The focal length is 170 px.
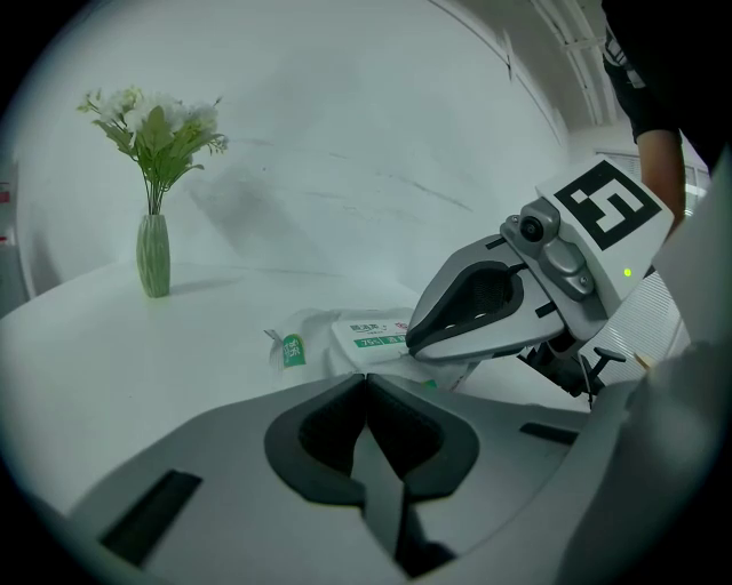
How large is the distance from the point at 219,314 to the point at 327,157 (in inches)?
17.19

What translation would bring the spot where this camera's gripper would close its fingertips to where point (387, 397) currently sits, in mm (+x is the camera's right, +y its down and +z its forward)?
(2, 2, -27)

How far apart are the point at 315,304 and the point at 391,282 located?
331mm

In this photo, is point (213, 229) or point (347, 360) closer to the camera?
point (347, 360)

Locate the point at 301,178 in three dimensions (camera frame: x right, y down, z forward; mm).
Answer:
(-167, -288, 376)

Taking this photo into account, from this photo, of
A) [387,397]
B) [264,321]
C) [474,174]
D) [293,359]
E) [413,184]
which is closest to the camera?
[387,397]

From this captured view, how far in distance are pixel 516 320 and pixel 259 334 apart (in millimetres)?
246

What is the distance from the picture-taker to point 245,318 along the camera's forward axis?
20.5 centimetres

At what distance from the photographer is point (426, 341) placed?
11.7cm

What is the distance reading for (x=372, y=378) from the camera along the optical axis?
0.10m

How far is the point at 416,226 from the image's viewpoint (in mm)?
538

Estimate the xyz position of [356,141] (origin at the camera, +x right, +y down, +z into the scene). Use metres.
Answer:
(-0.030, -0.413, 0.383)

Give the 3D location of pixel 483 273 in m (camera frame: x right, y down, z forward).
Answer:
(0.093, -0.015, 0.124)

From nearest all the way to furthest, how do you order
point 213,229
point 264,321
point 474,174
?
point 264,321 → point 213,229 → point 474,174

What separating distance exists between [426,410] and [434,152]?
26.93 inches

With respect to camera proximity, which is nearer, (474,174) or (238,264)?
(238,264)

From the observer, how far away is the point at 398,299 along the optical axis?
16.51 inches

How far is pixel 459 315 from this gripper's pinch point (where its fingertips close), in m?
0.09

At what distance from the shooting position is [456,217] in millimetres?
582

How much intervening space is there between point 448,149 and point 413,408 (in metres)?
0.74

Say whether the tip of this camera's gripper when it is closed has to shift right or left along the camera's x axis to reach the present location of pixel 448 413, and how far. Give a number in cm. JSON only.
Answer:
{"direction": "right", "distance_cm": 2.4}

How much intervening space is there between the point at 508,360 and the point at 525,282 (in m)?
0.21

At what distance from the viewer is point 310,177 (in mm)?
383

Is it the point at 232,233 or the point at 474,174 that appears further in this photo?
the point at 474,174

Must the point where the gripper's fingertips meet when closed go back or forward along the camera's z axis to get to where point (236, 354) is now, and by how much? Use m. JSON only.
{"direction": "forward", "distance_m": 0.034}

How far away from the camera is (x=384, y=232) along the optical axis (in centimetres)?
50.6

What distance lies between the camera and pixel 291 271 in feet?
1.46
